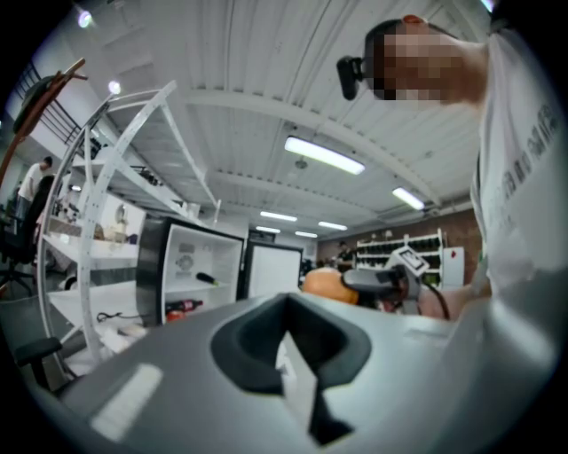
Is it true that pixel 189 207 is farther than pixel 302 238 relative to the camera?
No

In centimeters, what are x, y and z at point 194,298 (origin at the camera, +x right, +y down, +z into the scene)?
(-48.4, 38.5, 57.9)

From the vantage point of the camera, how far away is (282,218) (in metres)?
4.473

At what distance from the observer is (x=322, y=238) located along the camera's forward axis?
547.4 centimetres

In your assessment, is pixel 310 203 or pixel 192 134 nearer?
pixel 192 134

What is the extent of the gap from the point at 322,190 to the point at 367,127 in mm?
1912

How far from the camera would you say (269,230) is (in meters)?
5.041

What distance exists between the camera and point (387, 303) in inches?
7.82

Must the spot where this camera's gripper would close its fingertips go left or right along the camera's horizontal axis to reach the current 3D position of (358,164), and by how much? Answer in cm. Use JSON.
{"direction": "right", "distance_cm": 102.1}

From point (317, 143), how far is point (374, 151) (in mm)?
855

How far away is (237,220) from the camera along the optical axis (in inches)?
199.80

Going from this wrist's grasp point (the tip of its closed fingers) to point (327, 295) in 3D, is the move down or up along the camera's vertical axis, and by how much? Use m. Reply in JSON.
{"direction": "down", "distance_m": 0.049}

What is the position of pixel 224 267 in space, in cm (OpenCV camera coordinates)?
(-33.8, 23.0, 68.7)

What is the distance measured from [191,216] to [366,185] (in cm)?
329.4

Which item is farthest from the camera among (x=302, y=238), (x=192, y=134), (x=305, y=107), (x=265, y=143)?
(x=302, y=238)

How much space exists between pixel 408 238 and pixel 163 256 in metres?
4.649

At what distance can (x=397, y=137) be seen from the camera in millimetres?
1372

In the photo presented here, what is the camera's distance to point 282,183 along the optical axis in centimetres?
316.2

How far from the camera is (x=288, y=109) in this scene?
1250mm

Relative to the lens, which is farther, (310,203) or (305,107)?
(310,203)

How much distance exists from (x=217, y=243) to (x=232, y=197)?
378.6 cm

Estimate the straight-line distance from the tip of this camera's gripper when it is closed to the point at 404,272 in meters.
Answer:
0.211

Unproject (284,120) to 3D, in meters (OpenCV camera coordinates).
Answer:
(-0.021, -1.403, 1.497)

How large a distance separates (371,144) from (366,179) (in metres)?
1.040

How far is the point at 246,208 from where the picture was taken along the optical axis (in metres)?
4.666

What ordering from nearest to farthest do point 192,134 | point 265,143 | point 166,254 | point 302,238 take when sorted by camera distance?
point 166,254 → point 192,134 → point 265,143 → point 302,238

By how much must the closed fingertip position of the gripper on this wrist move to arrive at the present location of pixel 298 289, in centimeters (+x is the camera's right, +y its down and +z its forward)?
(7.6, 37.2, 73.2)
